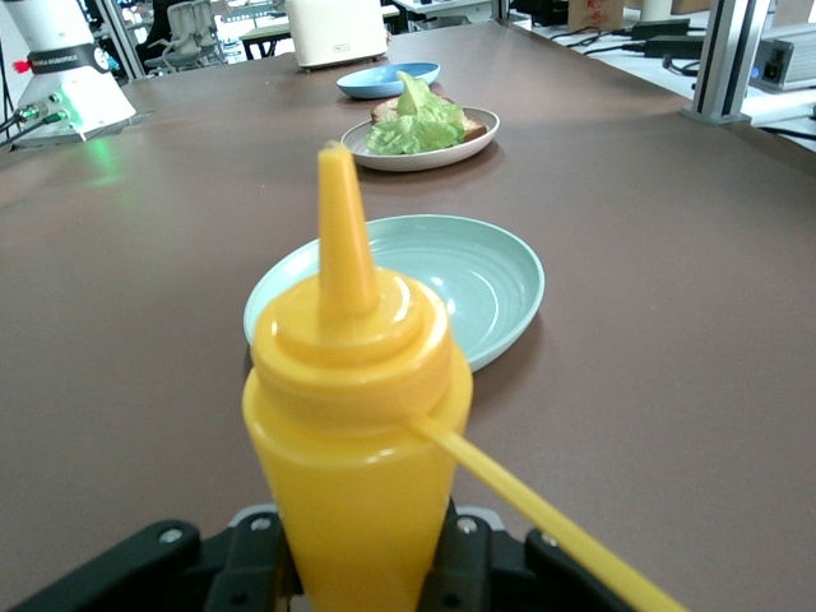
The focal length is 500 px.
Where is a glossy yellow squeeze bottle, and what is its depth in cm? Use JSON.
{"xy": [358, 357], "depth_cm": 7.3}
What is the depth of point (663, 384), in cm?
26.3
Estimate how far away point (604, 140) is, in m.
0.572
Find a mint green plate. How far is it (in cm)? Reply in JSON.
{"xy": [482, 270], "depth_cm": 36.2}
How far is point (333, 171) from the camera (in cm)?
7.2
